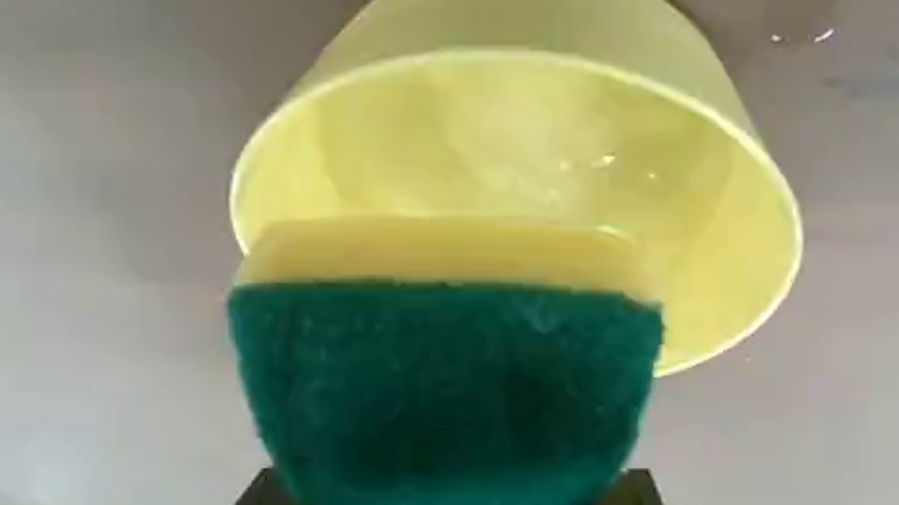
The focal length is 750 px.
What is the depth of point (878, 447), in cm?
33.6
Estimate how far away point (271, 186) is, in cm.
15.6
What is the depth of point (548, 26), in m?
0.119
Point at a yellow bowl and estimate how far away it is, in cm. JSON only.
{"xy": [519, 136], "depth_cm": 18.6}
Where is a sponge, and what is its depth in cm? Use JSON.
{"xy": [445, 428], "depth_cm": 10.9}
